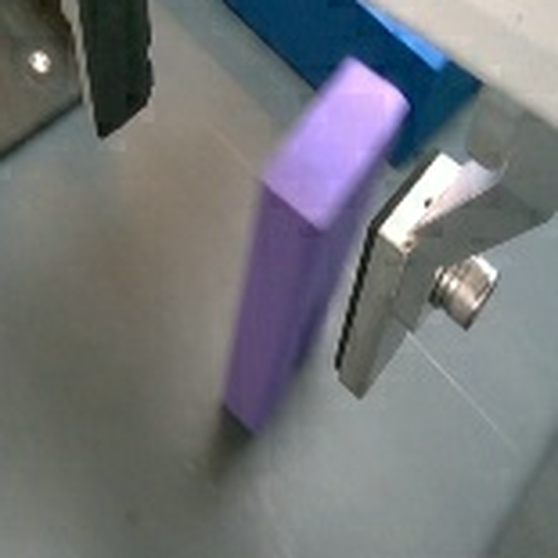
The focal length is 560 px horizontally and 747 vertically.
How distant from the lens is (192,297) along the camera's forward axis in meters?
0.253

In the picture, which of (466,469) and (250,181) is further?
(250,181)

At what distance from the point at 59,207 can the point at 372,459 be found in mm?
167

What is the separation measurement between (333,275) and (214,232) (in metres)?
0.083

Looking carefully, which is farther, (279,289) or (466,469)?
(466,469)

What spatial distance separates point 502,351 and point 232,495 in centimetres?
13.8

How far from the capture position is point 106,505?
203mm

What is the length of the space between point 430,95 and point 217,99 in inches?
4.33

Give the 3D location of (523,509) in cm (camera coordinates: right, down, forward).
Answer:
(9.4, 6.7, 22.8)

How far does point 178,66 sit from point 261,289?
179 mm

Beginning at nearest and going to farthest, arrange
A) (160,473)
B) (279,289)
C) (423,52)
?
(279,289)
(160,473)
(423,52)

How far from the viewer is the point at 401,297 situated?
12.3 cm

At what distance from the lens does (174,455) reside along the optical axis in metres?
0.218

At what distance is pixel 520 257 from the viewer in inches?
11.87

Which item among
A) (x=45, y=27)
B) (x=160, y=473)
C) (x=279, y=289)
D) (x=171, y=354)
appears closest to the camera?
(x=279, y=289)

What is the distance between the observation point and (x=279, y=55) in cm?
34.1

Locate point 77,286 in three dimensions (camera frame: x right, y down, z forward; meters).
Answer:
(-0.091, 0.002, 0.244)

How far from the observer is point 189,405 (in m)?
0.229

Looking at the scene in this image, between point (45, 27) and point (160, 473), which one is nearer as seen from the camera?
point (160, 473)

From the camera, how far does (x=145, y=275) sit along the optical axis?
25.4 cm

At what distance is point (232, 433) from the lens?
22.7 cm

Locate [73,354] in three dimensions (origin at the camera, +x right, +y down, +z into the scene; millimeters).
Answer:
(-87, 24, 229)

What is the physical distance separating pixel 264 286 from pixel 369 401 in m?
0.091
